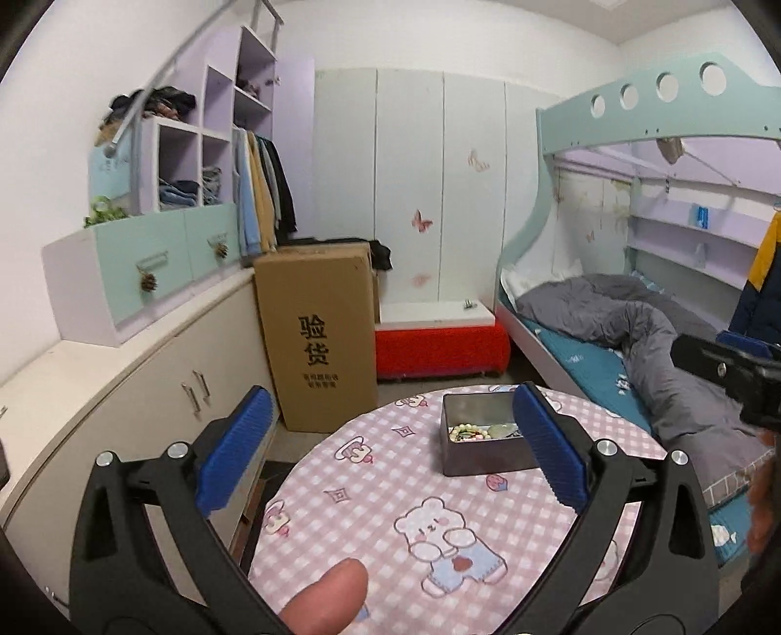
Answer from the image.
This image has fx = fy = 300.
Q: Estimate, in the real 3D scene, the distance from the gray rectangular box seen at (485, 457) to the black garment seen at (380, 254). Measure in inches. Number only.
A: 51.2
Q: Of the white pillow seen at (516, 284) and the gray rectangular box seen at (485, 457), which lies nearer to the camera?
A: gray rectangular box
